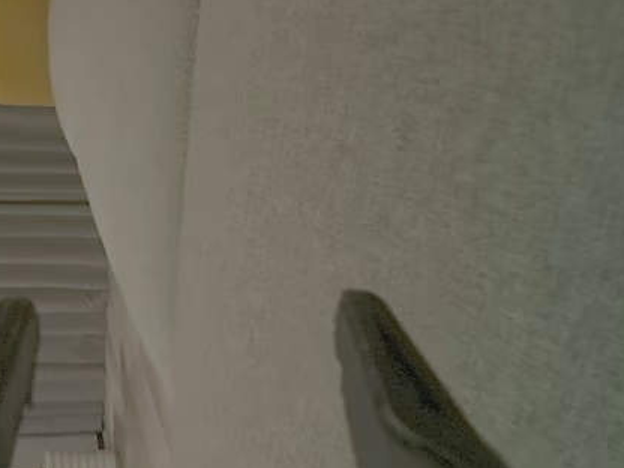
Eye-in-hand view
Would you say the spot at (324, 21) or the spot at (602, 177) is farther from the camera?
the spot at (324, 21)
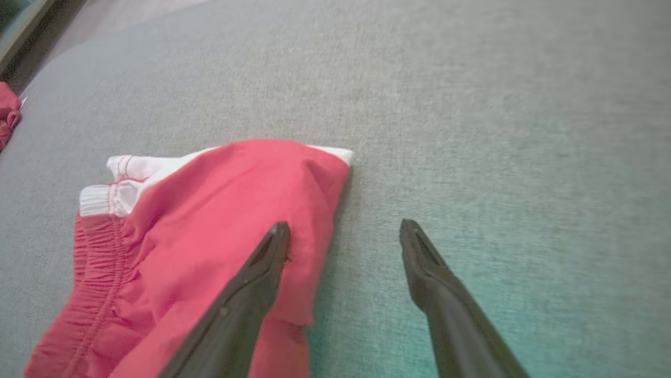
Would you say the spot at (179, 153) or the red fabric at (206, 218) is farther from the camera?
the spot at (179, 153)
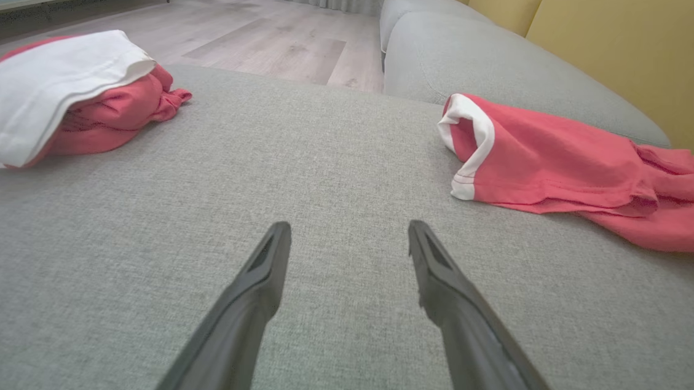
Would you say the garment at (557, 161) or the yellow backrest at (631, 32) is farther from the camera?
the yellow backrest
